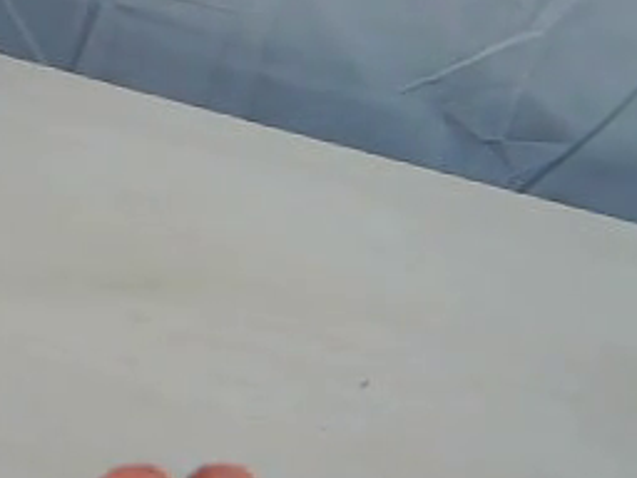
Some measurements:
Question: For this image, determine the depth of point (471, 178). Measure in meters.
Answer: about 0.776m

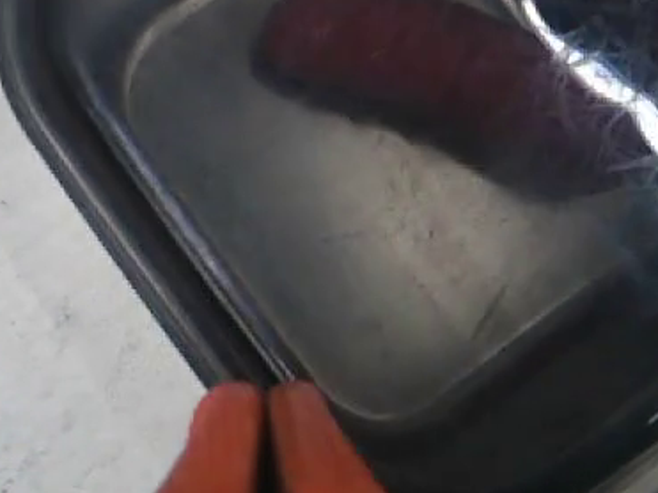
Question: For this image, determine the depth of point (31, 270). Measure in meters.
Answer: about 0.201m

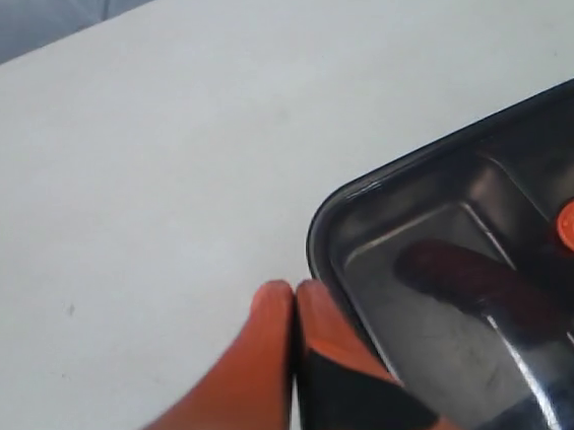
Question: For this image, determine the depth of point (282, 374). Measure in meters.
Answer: about 0.080m

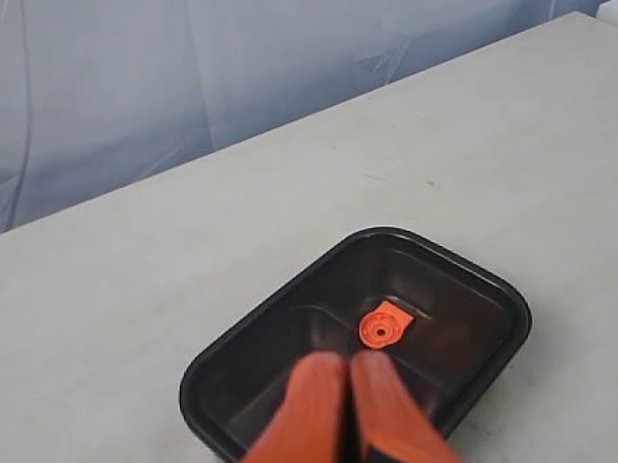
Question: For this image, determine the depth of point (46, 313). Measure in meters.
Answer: about 0.562m

